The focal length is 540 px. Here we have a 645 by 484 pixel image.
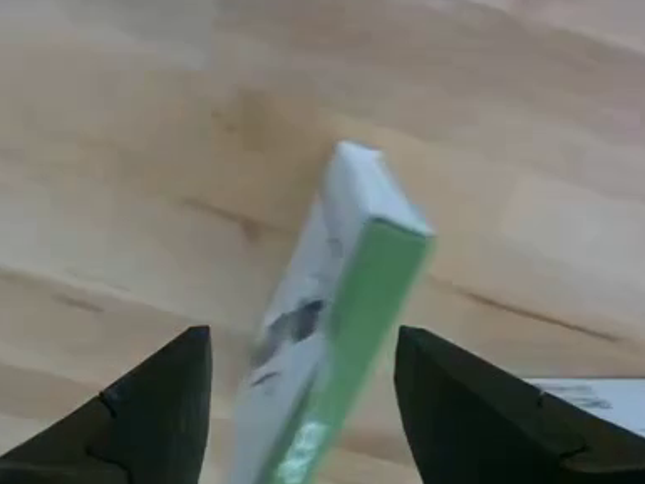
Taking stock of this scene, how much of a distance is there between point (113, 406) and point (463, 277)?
160 mm

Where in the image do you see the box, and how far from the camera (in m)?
(334, 340), 0.116 m

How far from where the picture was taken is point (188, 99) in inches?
7.11

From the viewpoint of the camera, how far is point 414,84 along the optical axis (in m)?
0.182

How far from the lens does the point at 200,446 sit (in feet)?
0.290

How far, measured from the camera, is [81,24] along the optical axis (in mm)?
171

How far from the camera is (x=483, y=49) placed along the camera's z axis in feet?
0.588

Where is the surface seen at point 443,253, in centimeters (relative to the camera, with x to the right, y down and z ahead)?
(4.3, 0.4, 20.3)

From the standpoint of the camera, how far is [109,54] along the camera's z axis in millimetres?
174

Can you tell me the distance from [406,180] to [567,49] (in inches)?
2.45

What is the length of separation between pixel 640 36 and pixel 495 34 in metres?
0.044

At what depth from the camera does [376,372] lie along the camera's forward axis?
0.724ft

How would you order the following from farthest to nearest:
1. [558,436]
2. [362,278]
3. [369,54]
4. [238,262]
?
[238,262] → [369,54] → [362,278] → [558,436]

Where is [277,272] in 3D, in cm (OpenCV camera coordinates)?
(-1.7, 1.1, 20.4)

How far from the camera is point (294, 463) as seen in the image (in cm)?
12.7

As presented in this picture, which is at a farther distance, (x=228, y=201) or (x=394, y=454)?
(x=394, y=454)

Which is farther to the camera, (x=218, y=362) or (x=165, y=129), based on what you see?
(x=218, y=362)

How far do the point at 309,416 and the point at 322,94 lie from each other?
0.106 m
